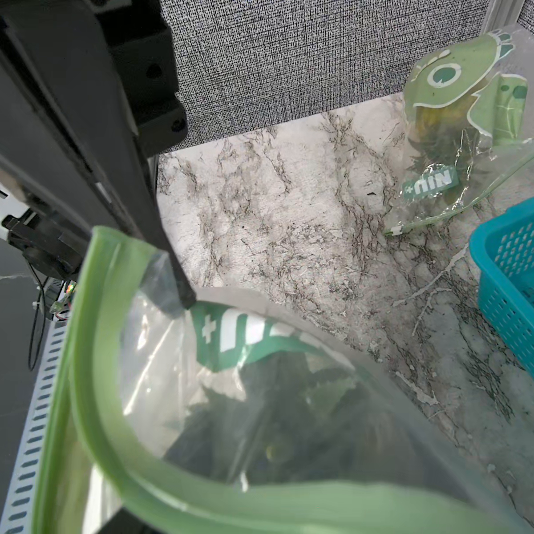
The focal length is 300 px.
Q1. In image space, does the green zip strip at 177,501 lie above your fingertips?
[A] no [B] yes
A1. A

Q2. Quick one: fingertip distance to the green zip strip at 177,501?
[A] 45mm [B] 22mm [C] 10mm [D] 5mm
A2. A

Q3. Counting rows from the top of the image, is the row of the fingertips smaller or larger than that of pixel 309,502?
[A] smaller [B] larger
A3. A

